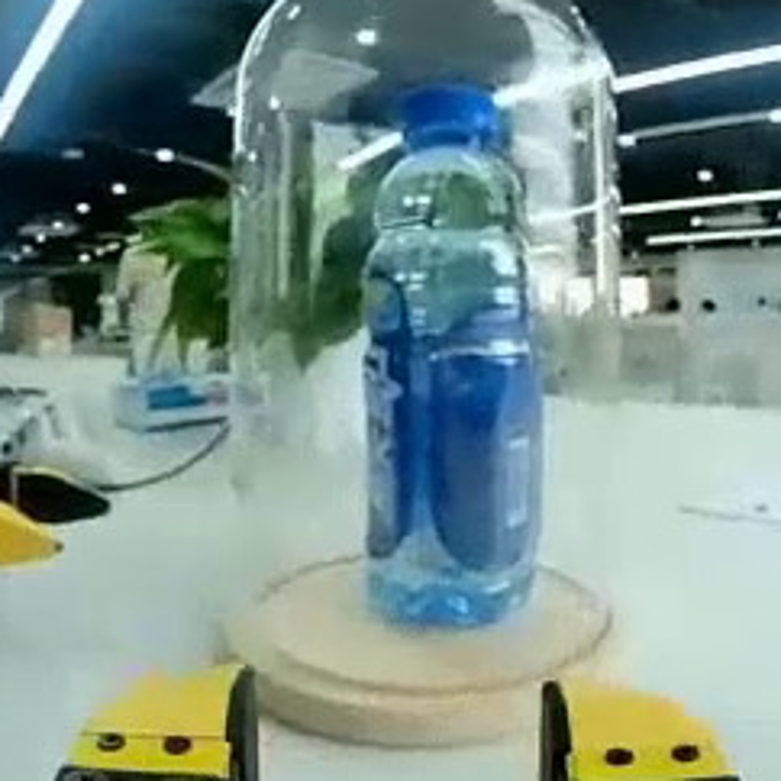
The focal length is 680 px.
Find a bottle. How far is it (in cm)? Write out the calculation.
Location: (450, 288)
Edge pixels: (366, 358), (537, 358)
Span in the image = 537 - 366 = 171 px
True span ≈ 6.4 cm
Distance from the camera = focal length × true span / span in the image = 680 × 6.4 / 171 = 25.5 cm
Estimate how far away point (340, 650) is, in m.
0.225
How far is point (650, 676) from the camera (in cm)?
22.2
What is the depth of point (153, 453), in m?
0.683
